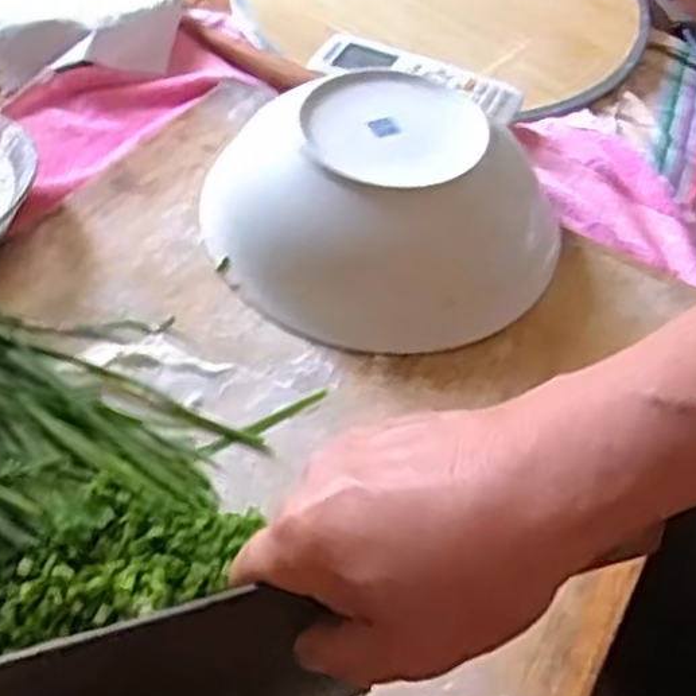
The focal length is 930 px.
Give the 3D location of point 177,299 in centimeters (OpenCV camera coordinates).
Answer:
(-9.3, -2.7, 50.6)

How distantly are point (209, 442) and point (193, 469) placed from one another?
16 millimetres

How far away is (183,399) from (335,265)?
0.102 metres

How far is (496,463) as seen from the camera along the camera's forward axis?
27.2cm

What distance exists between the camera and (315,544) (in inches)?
11.29

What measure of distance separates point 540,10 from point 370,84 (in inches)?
10.55

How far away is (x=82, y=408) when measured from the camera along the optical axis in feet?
1.459

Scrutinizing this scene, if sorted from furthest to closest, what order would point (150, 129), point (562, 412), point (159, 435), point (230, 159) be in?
point (150, 129), point (230, 159), point (159, 435), point (562, 412)

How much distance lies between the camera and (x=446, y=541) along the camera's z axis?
270mm

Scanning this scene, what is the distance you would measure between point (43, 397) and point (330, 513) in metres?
0.203

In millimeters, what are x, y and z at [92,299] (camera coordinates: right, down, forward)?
(-136, -27, 499)

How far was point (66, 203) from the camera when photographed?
547 mm

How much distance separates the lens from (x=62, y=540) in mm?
390

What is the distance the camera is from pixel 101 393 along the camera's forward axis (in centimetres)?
46.2

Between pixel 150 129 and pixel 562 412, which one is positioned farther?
pixel 150 129

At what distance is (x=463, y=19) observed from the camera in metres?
0.713

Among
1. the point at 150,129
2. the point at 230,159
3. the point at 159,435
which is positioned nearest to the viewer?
the point at 159,435

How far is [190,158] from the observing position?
0.575 meters

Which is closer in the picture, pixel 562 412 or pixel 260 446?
pixel 562 412

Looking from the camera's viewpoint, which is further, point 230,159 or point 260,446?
point 230,159

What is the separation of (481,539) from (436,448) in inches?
1.28

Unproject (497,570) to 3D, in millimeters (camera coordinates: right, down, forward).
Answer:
(42, 62, 271)

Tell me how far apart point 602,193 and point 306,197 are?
23.0cm
